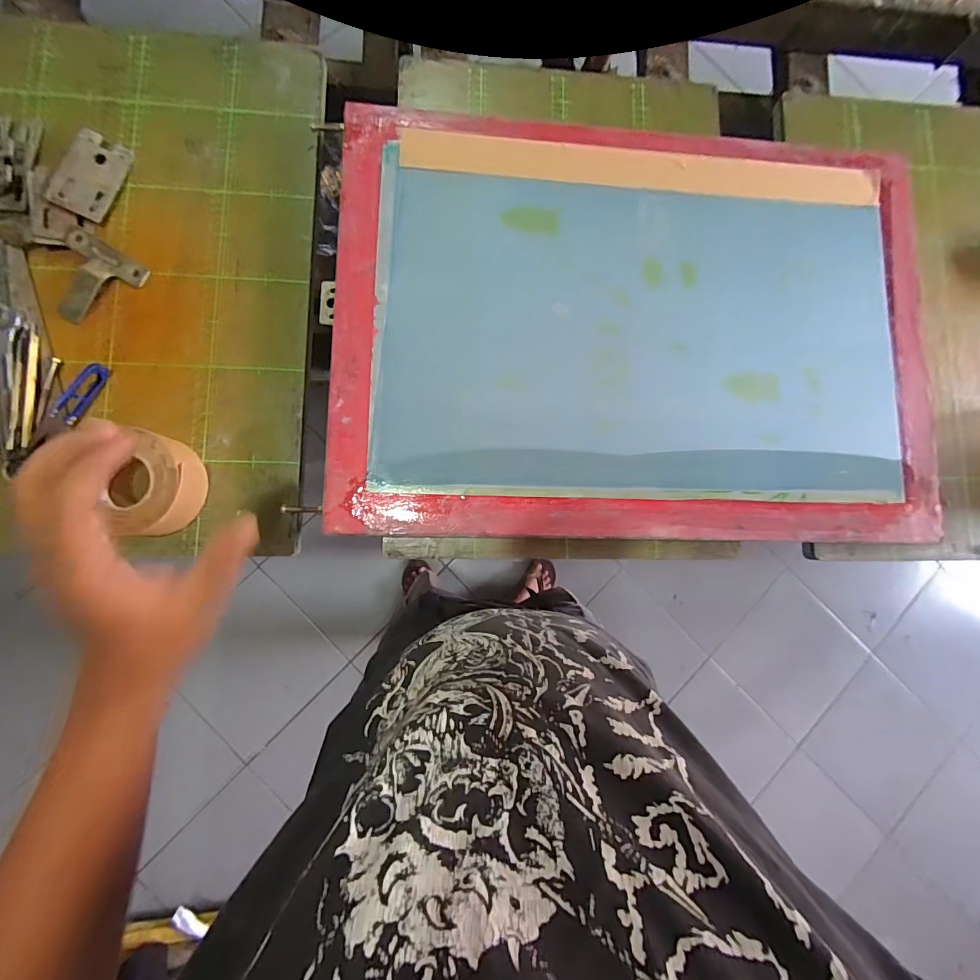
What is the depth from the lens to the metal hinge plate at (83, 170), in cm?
46.7
